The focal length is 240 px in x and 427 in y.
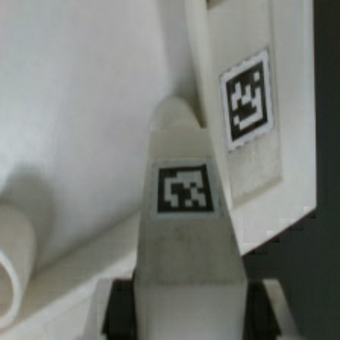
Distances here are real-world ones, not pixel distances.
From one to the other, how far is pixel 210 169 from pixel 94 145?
0.088 metres

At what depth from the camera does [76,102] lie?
0.468 feet

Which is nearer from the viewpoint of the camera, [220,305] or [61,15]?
[220,305]

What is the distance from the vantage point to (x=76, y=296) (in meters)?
0.144

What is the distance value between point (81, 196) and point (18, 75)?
5.3cm

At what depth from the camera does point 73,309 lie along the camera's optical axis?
0.477 ft

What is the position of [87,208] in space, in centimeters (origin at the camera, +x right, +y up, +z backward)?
(-5.6, -1.5, -15.9)

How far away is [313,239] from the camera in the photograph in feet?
0.630

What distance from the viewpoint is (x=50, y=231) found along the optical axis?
159 mm

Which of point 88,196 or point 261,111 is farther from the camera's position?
point 88,196

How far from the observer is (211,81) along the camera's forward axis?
12.3cm

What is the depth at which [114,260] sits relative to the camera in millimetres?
145

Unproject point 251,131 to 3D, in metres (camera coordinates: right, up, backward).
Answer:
(0.043, 0.011, -0.132)

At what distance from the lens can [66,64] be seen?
0.137m

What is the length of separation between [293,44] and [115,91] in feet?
0.322

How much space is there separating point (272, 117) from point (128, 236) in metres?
0.094
